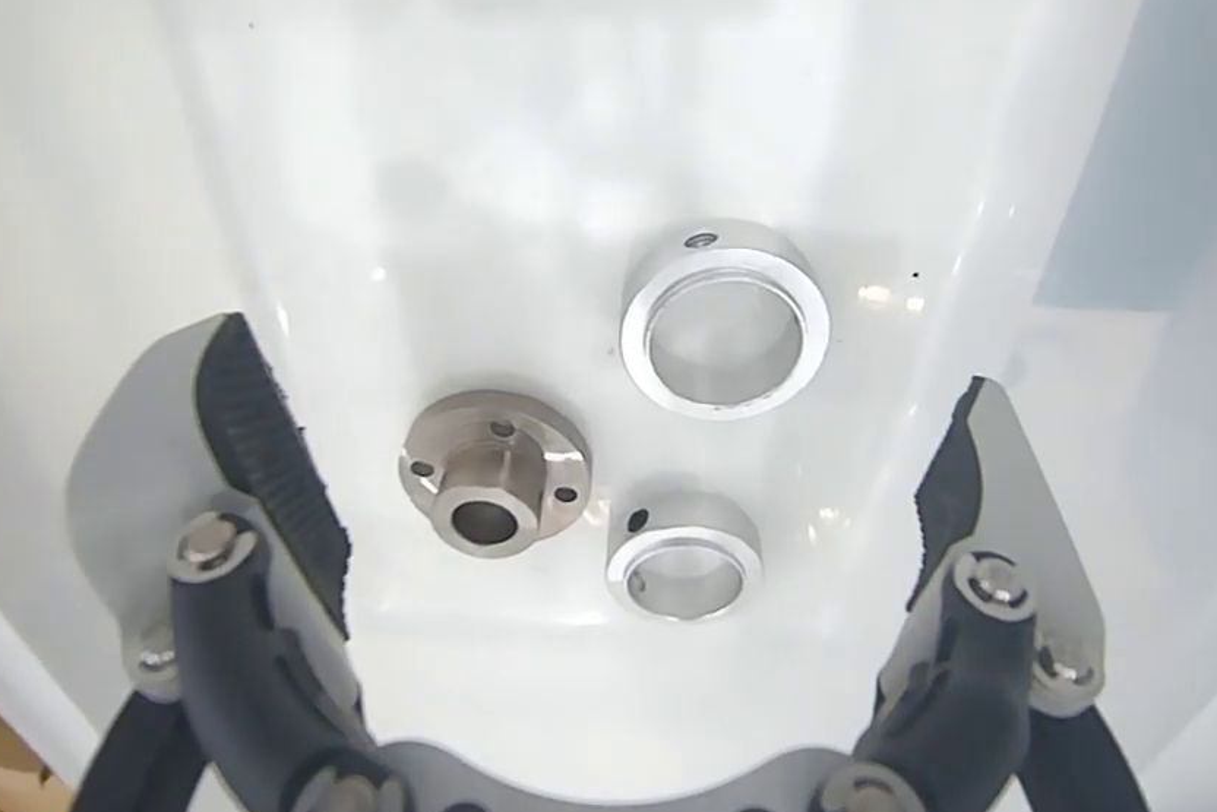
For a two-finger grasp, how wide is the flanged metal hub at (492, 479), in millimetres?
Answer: Approximately 46 millimetres.
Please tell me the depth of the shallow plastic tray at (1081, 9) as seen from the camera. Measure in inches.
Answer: Estimated at 5.2 inches.
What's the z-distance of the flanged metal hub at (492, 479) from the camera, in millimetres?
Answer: The flanged metal hub at (492, 479) sits about 183 millimetres away.
